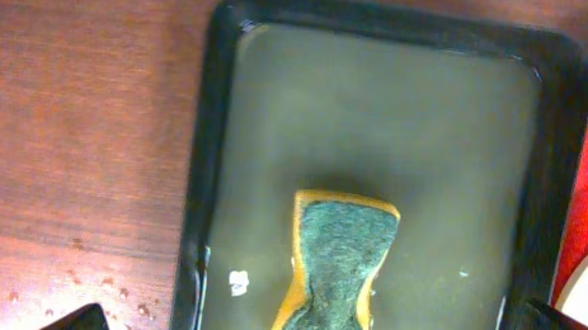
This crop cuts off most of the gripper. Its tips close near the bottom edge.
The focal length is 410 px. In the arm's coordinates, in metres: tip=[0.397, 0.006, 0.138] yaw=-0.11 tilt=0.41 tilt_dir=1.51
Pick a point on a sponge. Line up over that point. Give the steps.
Sponge: pixel (346, 224)
Where the gripper would land: (317, 232)
Gap right in the image ≈ 0.015 m
Gap up in the image ≈ 0.005 m
Image right, in the arm's axes = (cos(yaw), sin(yaw)) = (cos(-0.11), sin(-0.11)) = (0.994, -0.110)
Image up, in the arm's axes = (-sin(yaw), cos(yaw)) = (0.110, 0.994)
Move = gap right × image right + gap up × image up = 0.015 × (0.994, -0.110) + 0.005 × (0.110, 0.994) = (0.015, 0.003) m
Goal = tip + move = (0.397, 0.006) + (0.015, 0.003) = (0.412, 0.009) m
Length of the move = √(0.015² + 0.003²) = 0.015 m
Lined up already (within 0.02 m)? 0.015 < 0.02, so yes
